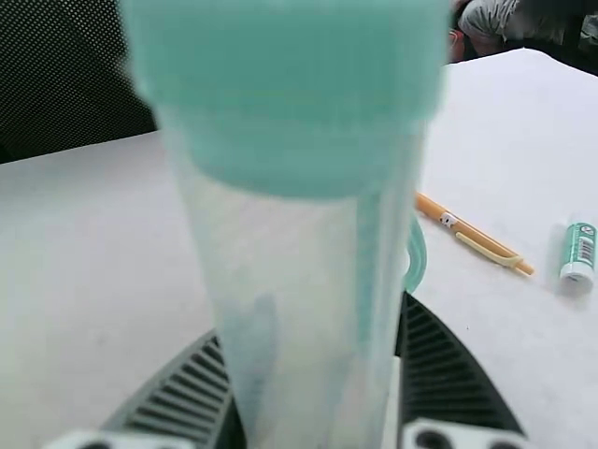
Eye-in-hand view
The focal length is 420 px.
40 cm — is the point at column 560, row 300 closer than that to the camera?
yes
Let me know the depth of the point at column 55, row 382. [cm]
Estimated at 25.5 cm.
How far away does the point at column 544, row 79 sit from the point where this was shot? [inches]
20.8 in.
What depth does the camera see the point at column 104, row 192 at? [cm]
About 39.2 cm from the camera.
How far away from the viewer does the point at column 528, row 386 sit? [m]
I'd estimate 0.239 m.
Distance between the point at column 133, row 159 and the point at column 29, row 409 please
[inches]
The distance is about 10.0 in.
